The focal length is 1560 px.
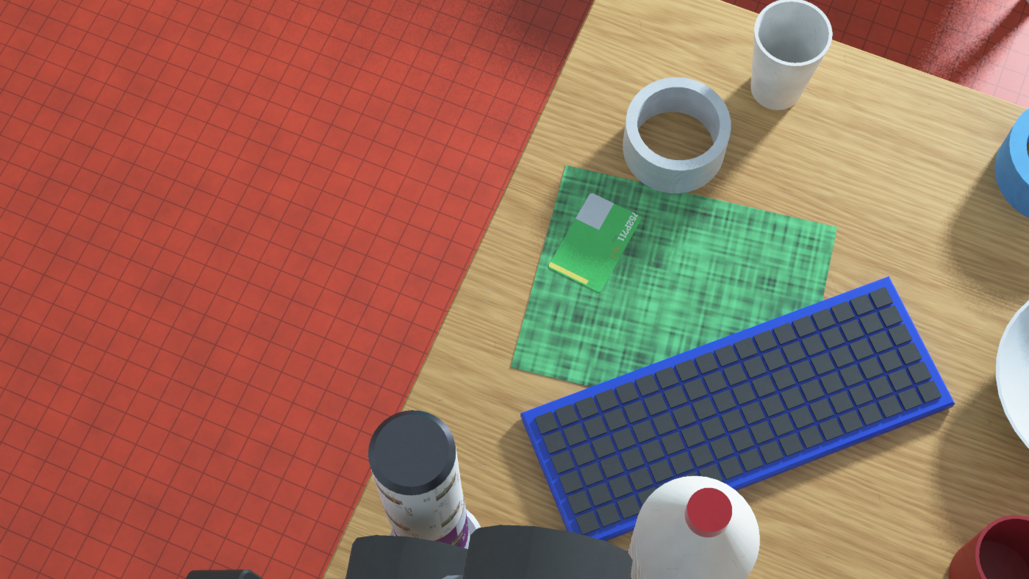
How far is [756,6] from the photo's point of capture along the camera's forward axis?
7.340 ft

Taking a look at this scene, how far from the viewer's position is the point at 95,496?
197.1 cm

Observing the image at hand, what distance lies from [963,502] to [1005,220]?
0.907 feet

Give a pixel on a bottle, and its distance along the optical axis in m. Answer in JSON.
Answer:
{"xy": [694, 533], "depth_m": 1.033}

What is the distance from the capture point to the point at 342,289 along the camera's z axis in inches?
81.72

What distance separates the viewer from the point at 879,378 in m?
1.37

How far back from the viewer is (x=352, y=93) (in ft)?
7.17

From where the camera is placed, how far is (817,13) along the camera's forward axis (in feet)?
4.63

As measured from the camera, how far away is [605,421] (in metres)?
1.36

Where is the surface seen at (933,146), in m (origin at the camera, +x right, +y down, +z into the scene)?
(0.396, -0.135, 1.471)

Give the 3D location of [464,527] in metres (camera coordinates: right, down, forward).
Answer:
(-0.035, 0.169, 1.102)

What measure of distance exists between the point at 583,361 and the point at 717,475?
0.518ft

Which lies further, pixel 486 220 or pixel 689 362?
pixel 486 220

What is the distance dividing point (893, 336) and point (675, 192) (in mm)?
239

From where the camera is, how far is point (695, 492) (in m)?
1.03

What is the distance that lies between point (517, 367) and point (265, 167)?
86.3 centimetres

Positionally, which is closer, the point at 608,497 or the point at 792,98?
the point at 608,497

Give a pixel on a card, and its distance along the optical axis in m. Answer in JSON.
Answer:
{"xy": [594, 242], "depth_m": 1.433}

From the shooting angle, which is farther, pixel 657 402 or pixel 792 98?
pixel 792 98
